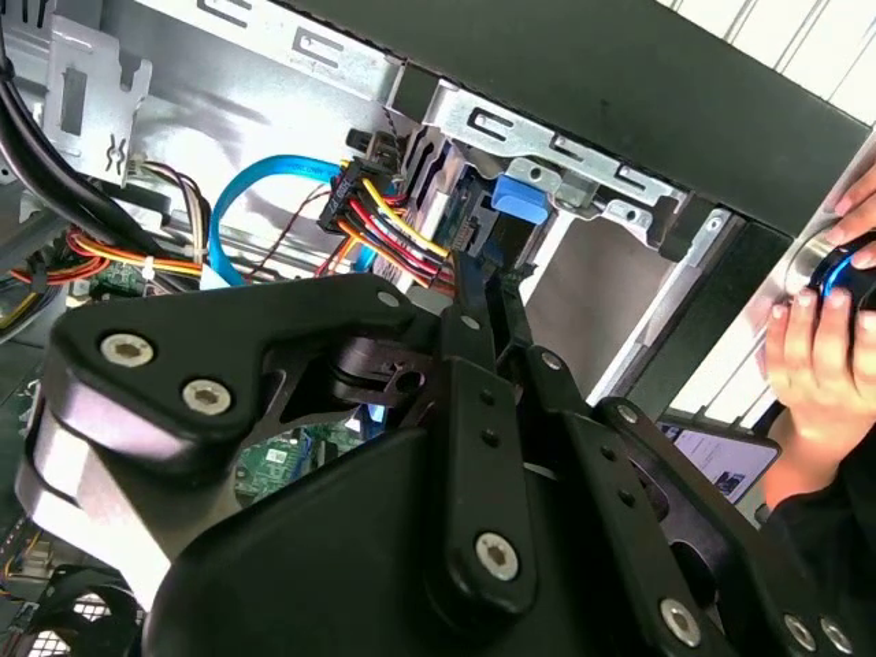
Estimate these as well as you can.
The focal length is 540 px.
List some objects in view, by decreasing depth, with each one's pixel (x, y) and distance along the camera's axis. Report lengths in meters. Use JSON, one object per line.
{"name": "black tablet", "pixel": [732, 461], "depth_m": 0.469}
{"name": "green circuit board", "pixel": [263, 468], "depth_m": 0.395}
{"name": "green circuit board", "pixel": [121, 278], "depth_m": 0.309}
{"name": "blue flat cable", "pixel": [364, 262], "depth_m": 0.260}
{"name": "blue flat cable", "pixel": [316, 170], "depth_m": 0.194}
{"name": "black cable bundle", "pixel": [25, 148], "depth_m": 0.170}
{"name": "black power connector", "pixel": [349, 182], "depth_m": 0.160}

